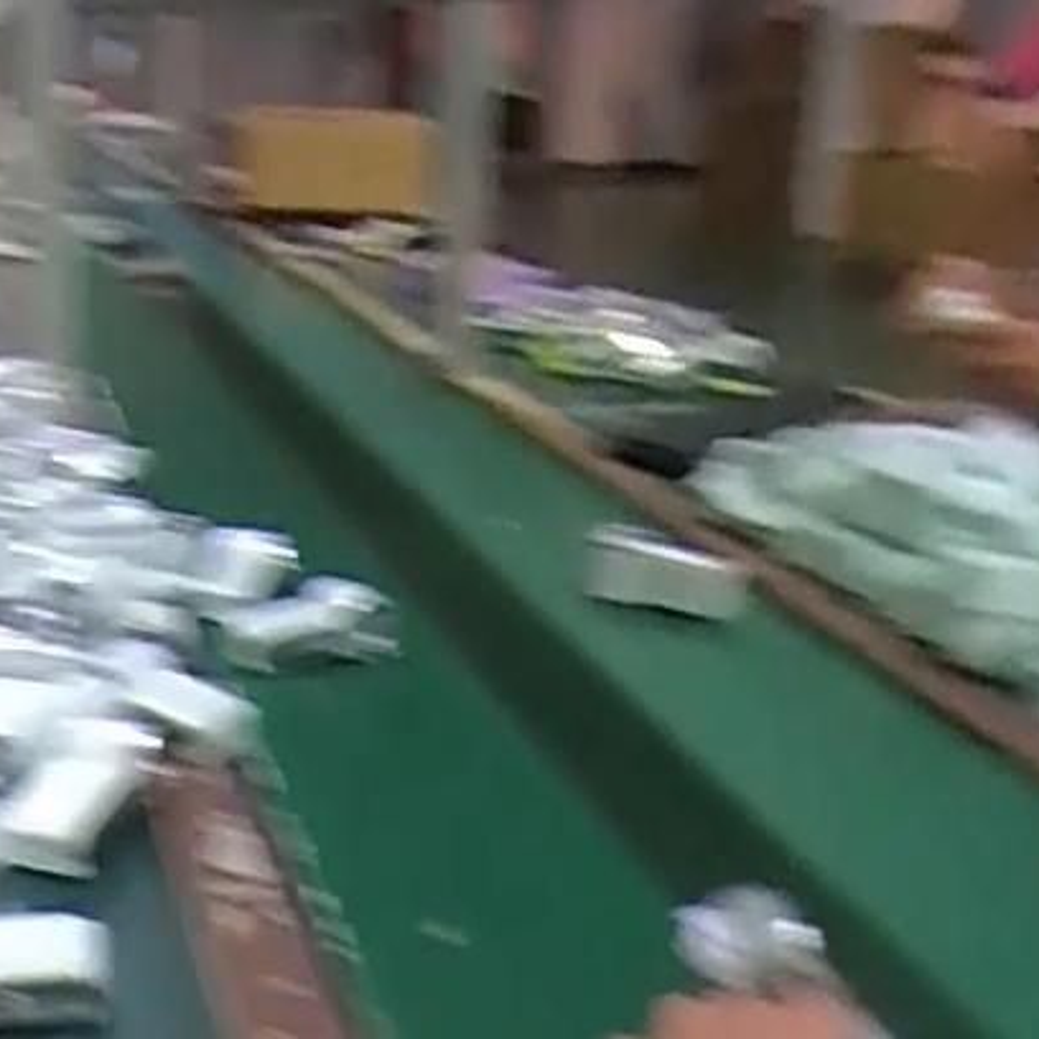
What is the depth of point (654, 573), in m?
1.004
